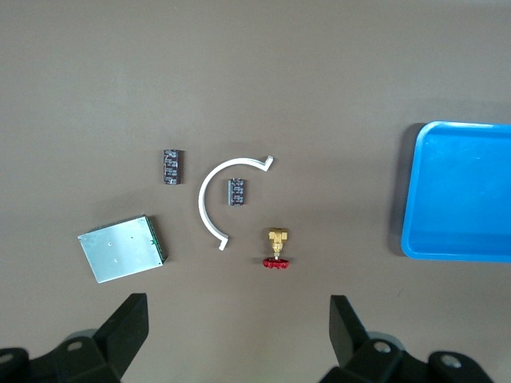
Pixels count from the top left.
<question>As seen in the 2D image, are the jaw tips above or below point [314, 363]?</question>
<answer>In the 2D image, the jaw tips are above point [314, 363].</answer>
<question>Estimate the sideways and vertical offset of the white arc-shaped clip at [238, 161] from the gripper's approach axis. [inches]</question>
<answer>The gripper should go 1.0 in left and 3.4 in up.</answer>
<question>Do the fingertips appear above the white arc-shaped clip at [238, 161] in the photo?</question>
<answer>No.</answer>
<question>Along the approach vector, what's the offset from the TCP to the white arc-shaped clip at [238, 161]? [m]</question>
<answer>0.404 m forward.</answer>
